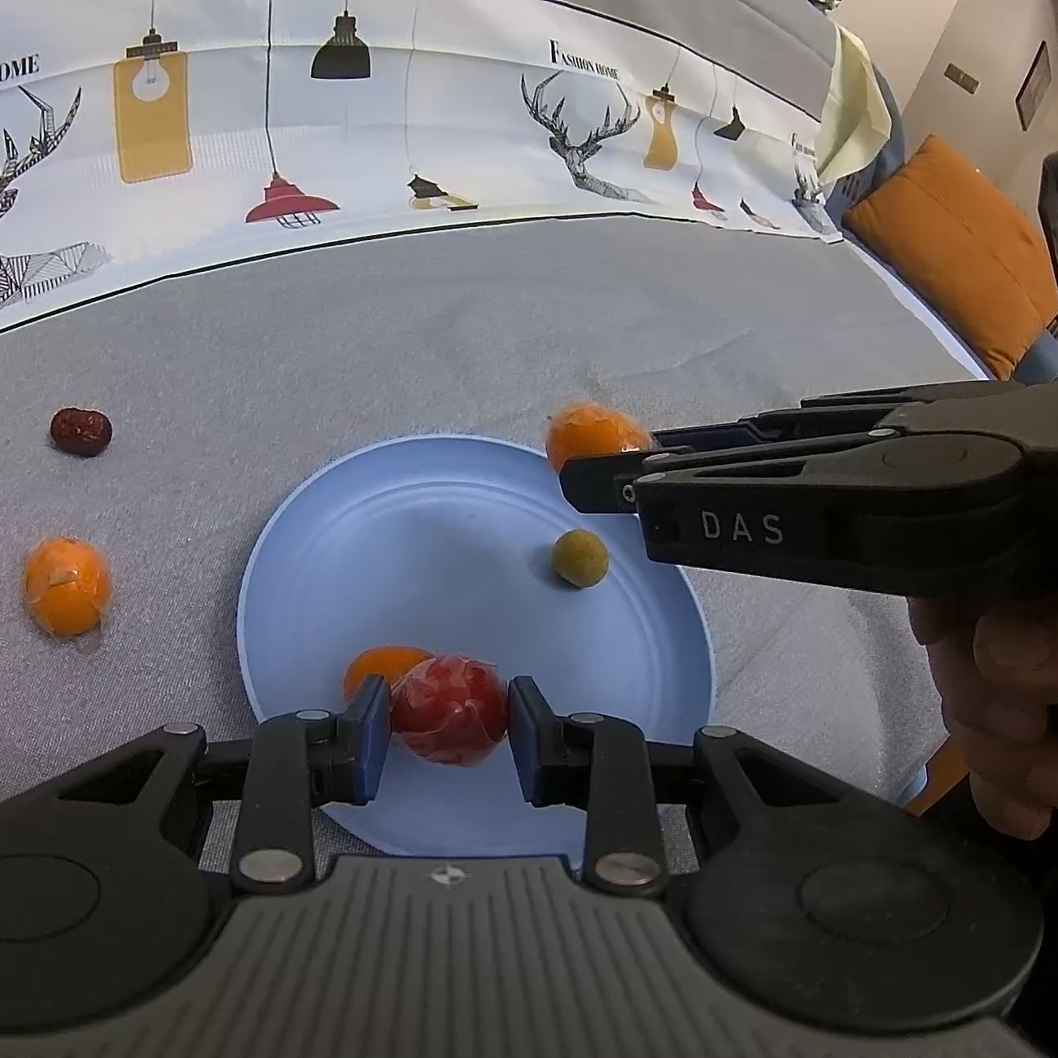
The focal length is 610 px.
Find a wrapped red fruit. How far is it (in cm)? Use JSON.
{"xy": [448, 710], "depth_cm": 14.0}
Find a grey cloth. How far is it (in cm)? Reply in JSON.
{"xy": [389, 343], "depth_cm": 34.9}
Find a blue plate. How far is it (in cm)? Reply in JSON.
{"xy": [389, 562], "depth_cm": 25.8}
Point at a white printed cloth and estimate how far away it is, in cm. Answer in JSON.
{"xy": [226, 163], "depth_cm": 39.2}
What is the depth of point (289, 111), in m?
0.398
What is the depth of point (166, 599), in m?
0.228
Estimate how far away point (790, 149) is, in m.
0.760
